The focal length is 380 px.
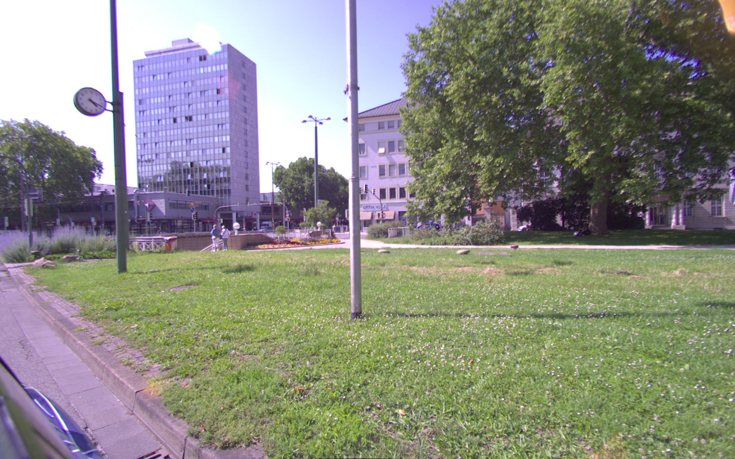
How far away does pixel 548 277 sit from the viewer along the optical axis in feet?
23.5

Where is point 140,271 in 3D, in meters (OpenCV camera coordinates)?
(-6.34, 1.21, 10.94)

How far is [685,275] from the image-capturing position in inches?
295

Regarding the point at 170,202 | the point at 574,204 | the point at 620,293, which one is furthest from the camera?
the point at 170,202

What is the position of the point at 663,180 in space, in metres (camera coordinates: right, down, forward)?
(14.85, -2.29, 18.79)

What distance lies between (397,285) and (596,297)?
3097 millimetres

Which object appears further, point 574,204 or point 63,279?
point 574,204

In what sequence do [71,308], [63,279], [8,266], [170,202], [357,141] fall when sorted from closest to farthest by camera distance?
1. [357,141]
2. [71,308]
3. [63,279]
4. [8,266]
5. [170,202]

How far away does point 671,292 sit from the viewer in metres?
5.82

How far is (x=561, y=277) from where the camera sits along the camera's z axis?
23.3 ft

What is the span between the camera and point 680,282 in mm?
6337

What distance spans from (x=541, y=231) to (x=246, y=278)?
1229 inches

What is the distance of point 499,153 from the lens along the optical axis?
24.8 meters

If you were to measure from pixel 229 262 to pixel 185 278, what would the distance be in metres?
1.90

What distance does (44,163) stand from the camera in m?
74.8

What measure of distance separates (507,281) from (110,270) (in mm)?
11440

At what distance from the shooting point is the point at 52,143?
69675 mm

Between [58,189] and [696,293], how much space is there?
95046 mm

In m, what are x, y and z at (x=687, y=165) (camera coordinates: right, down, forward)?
(15.53, -2.89, 18.22)

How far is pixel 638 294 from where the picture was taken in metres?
5.69

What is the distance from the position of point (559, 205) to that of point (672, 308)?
109ft

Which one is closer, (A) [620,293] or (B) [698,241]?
(A) [620,293]

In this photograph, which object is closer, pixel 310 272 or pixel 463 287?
pixel 463 287
